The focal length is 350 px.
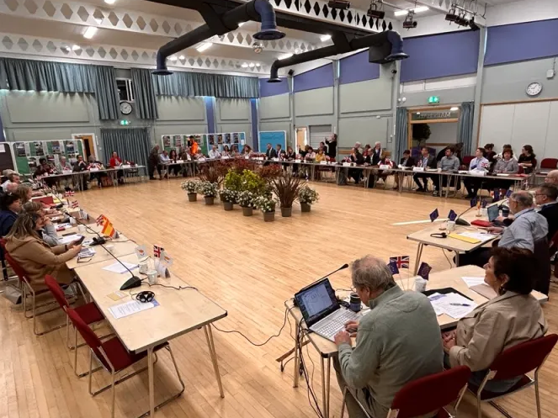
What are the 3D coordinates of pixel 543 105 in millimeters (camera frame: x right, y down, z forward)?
(7052, -2759, 9198)

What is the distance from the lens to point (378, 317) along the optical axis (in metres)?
1.56

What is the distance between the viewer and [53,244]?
12.8 ft

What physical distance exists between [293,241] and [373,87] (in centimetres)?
907

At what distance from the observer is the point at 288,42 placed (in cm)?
1329

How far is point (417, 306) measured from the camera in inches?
61.4

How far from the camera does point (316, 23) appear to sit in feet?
30.3

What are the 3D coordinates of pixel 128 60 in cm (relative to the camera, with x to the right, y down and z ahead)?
(-578, -570, 1334)

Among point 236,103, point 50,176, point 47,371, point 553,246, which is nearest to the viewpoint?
point 47,371

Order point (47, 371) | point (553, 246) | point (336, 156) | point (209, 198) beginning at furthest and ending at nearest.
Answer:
point (336, 156) > point (209, 198) > point (553, 246) > point (47, 371)

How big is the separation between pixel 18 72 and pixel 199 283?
476 inches

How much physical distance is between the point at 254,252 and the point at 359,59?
34.0 feet

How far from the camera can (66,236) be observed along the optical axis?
4101 mm

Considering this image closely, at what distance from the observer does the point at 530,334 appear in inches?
69.4

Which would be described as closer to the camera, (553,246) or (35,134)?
(553,246)

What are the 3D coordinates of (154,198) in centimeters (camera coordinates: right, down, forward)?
(-367, -32, 1020)

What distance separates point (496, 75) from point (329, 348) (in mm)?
10975

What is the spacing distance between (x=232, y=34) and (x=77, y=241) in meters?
9.81

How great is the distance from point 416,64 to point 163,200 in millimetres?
9100

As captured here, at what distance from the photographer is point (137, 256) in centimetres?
325

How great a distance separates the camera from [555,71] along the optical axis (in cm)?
887

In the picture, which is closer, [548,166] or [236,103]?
[548,166]

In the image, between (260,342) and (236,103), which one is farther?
(236,103)
